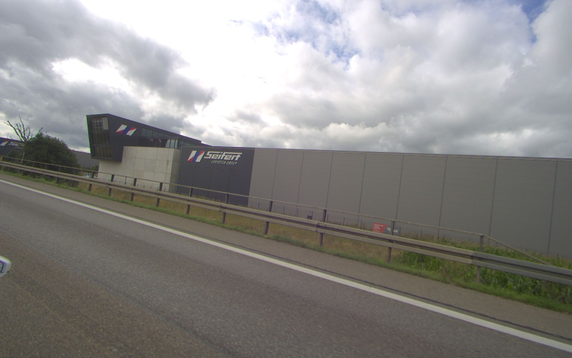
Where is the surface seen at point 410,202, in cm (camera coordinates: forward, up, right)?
(5504, -269, 2310)

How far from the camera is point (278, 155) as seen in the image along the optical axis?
7217 cm

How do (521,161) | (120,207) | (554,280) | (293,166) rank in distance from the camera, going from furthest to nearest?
(293,166), (521,161), (120,207), (554,280)

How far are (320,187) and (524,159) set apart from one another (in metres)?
35.9

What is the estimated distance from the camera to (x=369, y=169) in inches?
2352

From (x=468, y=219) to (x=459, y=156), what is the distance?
418 inches

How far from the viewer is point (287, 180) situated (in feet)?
230

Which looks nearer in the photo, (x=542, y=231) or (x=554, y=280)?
(x=554, y=280)

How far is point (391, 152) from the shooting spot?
57.7 metres

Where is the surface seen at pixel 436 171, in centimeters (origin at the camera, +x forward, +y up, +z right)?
(5316, 265, 2698)

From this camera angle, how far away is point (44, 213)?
7.72 metres

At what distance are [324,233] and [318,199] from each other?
5703 cm

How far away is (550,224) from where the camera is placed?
44.2 m

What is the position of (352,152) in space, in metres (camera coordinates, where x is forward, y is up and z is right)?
(62.04, 6.97, 13.76)

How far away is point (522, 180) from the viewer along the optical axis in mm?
46518

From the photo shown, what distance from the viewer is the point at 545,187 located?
1768 inches

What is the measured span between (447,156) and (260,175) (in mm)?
41663

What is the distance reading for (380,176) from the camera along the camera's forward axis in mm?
58505

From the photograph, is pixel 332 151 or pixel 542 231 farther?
pixel 332 151

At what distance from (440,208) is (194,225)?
5247 cm

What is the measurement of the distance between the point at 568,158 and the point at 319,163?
135 ft

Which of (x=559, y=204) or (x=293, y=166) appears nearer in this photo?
(x=559, y=204)

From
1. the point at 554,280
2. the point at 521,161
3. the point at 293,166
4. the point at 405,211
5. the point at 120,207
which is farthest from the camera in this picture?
the point at 293,166
